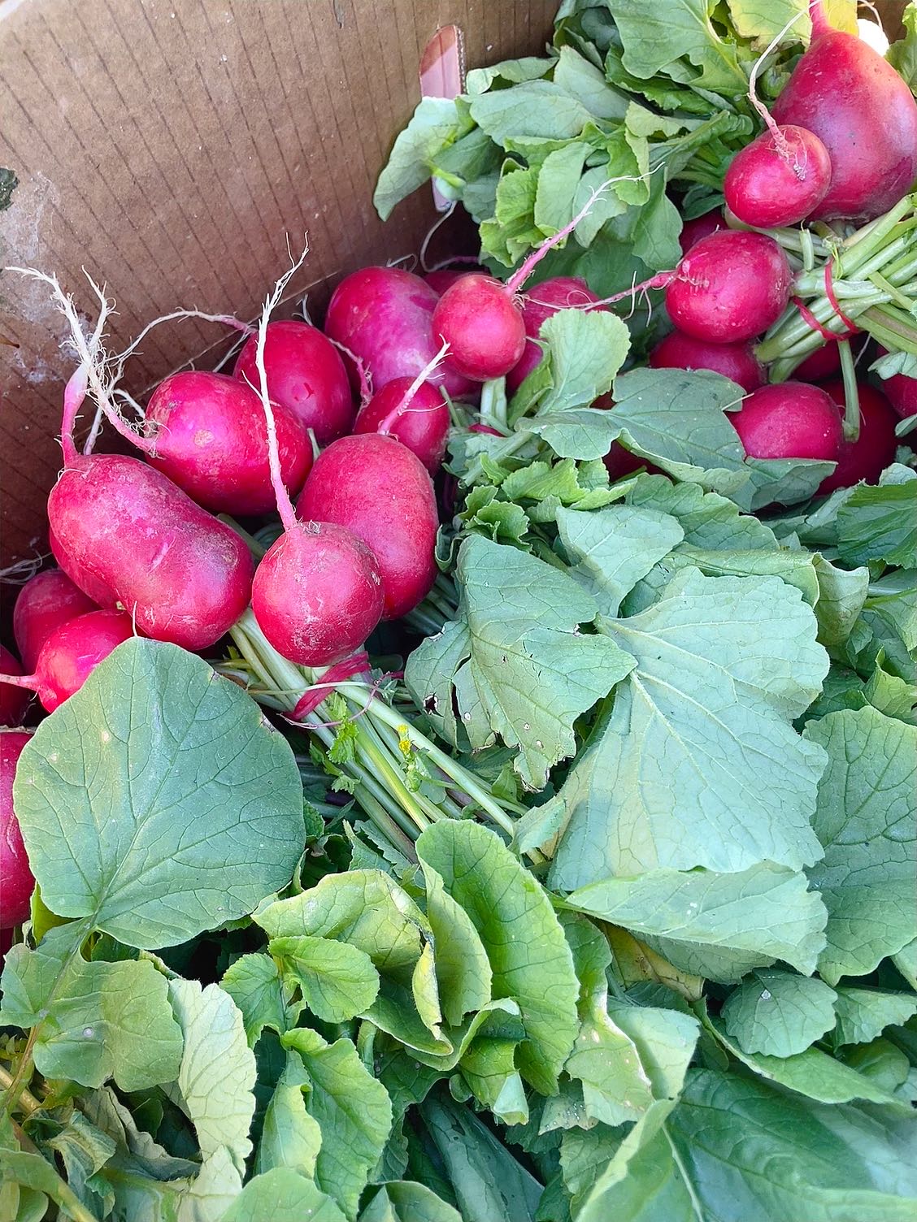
Query: What's the z-distance of the surface at (731, 127) from the camera? Use m.
Result: 0.436
Query: What's the z-distance of the green stem located at (850, 392) from the camera? Use m.
Result: 0.444
Query: What's the z-distance of the red rubber band located at (329, 682) from the camera? Use m.
Result: 0.365
Query: What's the z-distance of the green leaf located at (701, 738) from the camera? Use m.
Result: 0.330
Query: What's the z-distance of the surface at (319, 6) from the camera? Use m.
Result: 0.387
Query: What's the z-distance of the surface at (86, 1010) from the camera? Use m.
Result: 0.316
Query: Camera-to-surface at (304, 87) range? Use m.
Result: 0.401
